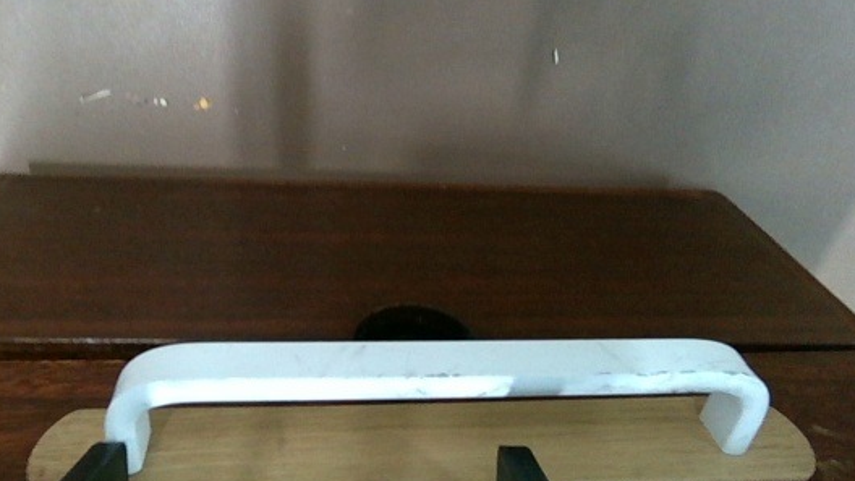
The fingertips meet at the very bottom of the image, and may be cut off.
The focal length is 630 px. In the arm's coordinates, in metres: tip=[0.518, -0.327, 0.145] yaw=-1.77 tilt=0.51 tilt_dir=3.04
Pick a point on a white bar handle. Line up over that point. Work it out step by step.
White bar handle: at (429, 370)
Where the gripper would land: (313, 462)
Error right in the picture ≈ 0.029 m
Error up in the picture ≈ 0.032 m
Picture right, in the arm's axes = (cos(yaw), sin(yaw)) = (cos(-1.77), sin(-1.77)) = (-0.198, -0.980)
Picture up, in the arm's axes = (-sin(yaw), cos(yaw)) = (0.980, -0.198)
Move = error right × picture right + error up × picture up = 0.029 × (-0.198, -0.980) + 0.032 × (0.980, -0.198) = (0.026, -0.035) m
Target = tip + move = (0.518, -0.327) + (0.026, -0.035) = (0.544, -0.362) m
Length of the move = √(0.026² + (-0.035)²) = 0.044 m
Lined up before the move (within 0.02 m)? 0.044 ≥ 0.02, so no
